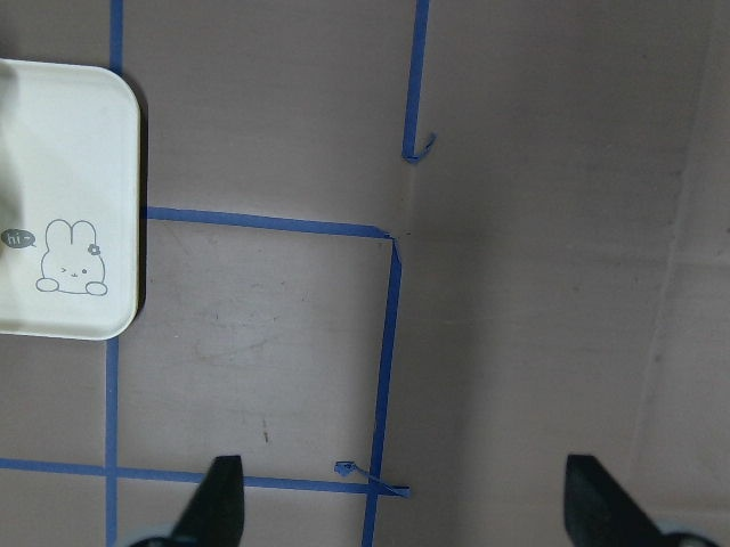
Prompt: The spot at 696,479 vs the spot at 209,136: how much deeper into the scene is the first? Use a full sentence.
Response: Compared with the spot at 209,136, the spot at 696,479 is farther from the lens by 2.7 in.

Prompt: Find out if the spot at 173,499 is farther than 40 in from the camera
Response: No.

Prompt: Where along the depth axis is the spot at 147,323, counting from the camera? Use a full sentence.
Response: Relative to the camera, the spot at 147,323 sits at a depth of 18.1 in.

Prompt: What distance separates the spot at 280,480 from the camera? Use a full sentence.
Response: The distance from the camera to the spot at 280,480 is 19.3 in.

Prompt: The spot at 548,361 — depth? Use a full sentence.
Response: The spot at 548,361 appears at a camera distance of 18.8 in.

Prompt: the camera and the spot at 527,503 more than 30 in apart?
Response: No.

